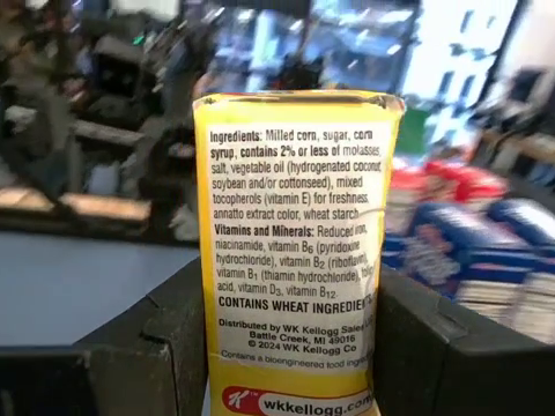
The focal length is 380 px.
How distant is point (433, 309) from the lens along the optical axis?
71mm

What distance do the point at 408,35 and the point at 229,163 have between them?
17.151 ft

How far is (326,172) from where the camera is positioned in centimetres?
7.0

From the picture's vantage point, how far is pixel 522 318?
26.9 cm

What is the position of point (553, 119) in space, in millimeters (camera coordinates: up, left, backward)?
(771, -2394, -3368)

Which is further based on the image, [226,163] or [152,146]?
[152,146]

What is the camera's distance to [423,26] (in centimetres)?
454.6

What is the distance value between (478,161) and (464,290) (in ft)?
13.36

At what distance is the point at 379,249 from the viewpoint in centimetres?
7.6

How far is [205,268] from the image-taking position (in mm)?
77

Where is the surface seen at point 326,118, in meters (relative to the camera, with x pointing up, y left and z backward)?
(0.016, -0.009, -0.069)

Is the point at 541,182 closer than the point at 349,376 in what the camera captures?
No

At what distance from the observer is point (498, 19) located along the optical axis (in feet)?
14.62

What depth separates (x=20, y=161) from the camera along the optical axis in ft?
1.97

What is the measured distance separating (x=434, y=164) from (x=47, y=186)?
0.61 meters

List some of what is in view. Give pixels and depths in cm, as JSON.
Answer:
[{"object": "box", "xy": [285, 346], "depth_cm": 7.6}]
